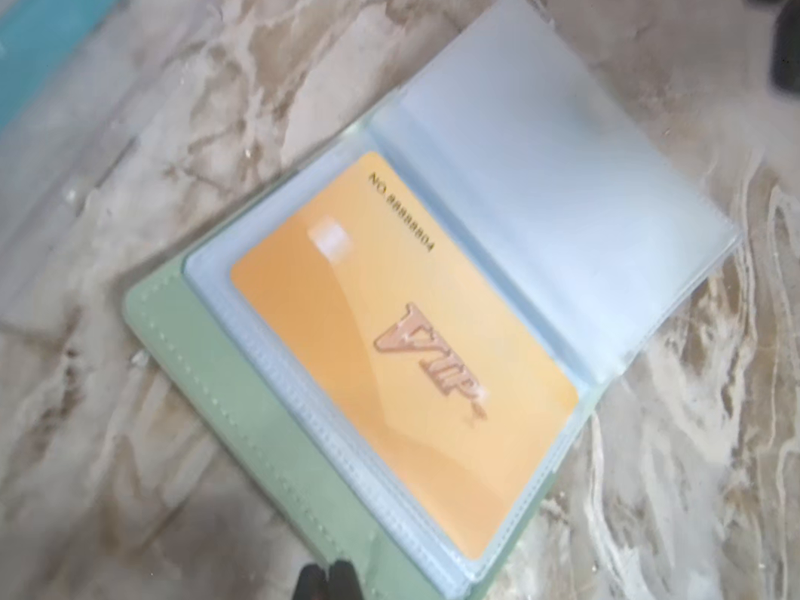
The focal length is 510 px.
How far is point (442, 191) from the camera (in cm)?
14.4
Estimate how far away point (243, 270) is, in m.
0.121
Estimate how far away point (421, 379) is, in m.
0.127
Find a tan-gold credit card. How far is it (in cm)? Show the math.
Position in the image: (437, 373)
Opposite edges: (299, 211), (528, 481)
Size in pixels = sqrt((528 - 299)^2 + (481 - 211)^2) = 354 px
Physical size: about 8.6 cm
Distance = focal length * physical size / size in pixels = 510 * 8.6 / 354 = 12.4 cm
